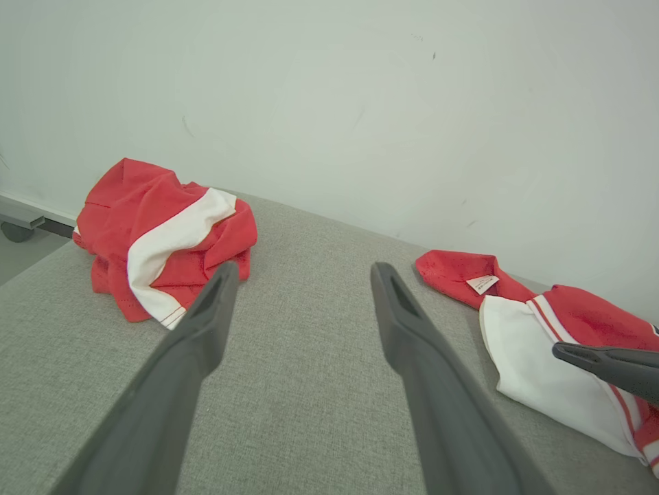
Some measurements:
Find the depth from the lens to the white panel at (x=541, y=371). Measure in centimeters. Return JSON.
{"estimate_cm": 28.7}

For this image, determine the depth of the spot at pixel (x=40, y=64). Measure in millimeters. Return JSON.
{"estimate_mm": 562}

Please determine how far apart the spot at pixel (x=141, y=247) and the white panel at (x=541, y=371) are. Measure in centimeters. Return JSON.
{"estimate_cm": 32.8}

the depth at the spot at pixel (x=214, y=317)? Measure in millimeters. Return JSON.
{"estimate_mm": 81}

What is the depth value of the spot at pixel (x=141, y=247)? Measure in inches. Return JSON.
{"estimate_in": 9.1}

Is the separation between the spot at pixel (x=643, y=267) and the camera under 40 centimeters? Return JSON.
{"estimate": false}

